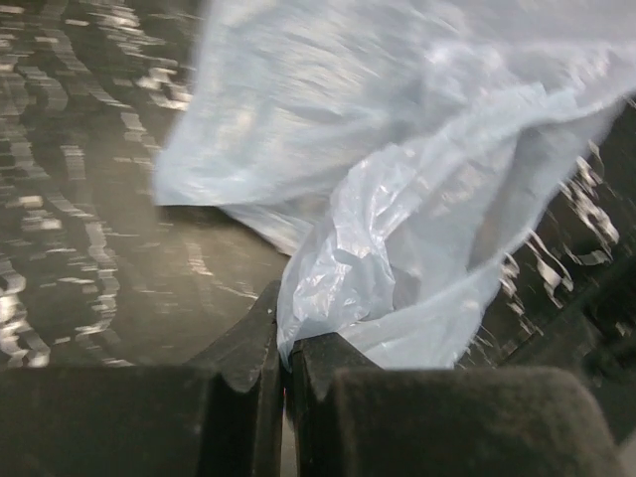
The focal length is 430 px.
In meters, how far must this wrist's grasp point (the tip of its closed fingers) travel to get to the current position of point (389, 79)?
0.167

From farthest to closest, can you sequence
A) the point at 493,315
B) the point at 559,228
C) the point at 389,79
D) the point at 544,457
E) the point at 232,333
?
the point at 559,228
the point at 493,315
the point at 389,79
the point at 232,333
the point at 544,457

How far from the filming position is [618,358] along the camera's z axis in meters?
0.381

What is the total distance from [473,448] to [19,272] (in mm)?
334

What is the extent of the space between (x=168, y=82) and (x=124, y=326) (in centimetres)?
19.1

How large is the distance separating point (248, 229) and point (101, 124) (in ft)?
0.448

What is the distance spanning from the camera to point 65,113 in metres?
0.311

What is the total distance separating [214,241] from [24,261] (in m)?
0.132

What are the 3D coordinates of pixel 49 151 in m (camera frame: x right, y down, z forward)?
(-0.198, -0.064, 0.303)

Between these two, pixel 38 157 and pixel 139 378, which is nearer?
pixel 139 378

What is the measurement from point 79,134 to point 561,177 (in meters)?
0.415

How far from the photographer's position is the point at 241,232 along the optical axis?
326 millimetres

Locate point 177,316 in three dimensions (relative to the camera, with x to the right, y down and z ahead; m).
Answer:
(-0.102, 0.056, 0.304)

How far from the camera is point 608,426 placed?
0.371 m

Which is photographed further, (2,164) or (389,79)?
(2,164)

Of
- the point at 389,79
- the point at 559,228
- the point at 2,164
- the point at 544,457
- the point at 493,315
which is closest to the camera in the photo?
the point at 544,457

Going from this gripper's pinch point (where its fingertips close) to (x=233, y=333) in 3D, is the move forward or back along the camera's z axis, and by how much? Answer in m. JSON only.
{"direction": "back", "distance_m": 0.053}

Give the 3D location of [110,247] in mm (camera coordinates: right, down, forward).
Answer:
(-150, 7, 301)

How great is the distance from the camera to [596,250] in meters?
0.401

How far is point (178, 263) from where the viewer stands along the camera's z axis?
311 mm

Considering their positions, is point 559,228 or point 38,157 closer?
point 38,157

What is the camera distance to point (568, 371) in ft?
1.218

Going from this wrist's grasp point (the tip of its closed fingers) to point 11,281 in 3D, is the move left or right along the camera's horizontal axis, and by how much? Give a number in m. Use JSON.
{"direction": "left", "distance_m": 0.200}

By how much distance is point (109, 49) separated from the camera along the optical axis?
1.076 feet

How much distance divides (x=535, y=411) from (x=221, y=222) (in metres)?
0.307

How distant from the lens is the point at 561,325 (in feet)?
1.238

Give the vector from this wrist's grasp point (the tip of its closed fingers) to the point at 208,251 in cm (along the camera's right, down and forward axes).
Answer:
(-7.1, -0.9, 16.9)
